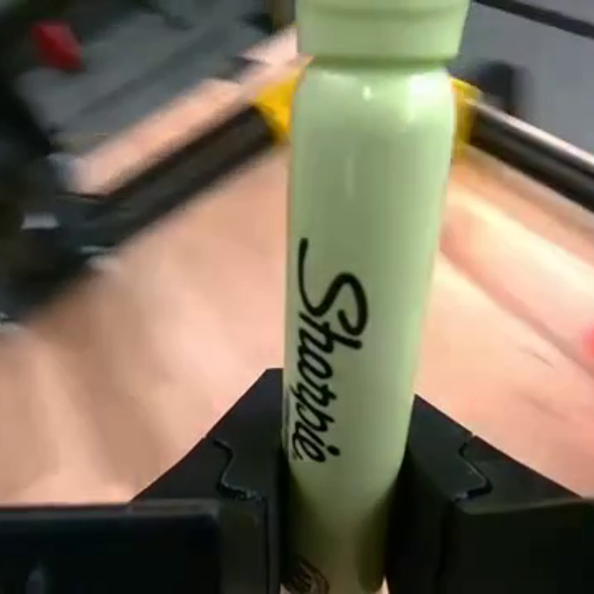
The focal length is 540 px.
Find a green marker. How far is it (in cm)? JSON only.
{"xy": [373, 109], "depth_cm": 5.1}
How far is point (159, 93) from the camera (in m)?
2.38
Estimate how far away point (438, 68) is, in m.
0.05
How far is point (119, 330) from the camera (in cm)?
44.6
